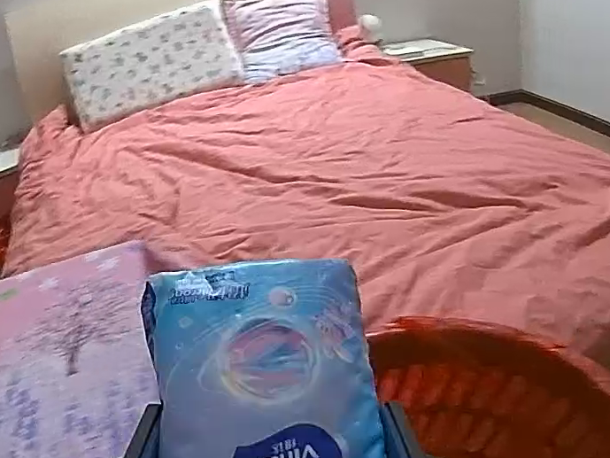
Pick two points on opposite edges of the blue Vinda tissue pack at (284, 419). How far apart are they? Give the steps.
Actual span ≈ 4.4 cm
Edge pixels: (160, 424), (379, 416)
Span in pixels = √((379 − 160)² + (424 − 416)²) = 219 px
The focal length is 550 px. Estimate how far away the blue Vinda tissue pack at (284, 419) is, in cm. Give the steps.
Depth = focal length × actual span / span in pixels = 550 × 4.4 / 219 = 11.1 cm
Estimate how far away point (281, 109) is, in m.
1.748
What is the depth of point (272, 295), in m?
0.120
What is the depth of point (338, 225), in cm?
103.8
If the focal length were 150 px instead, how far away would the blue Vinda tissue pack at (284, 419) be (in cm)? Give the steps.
Depth = focal length × actual span / span in pixels = 150 × 4.4 / 219 = 3.0 cm
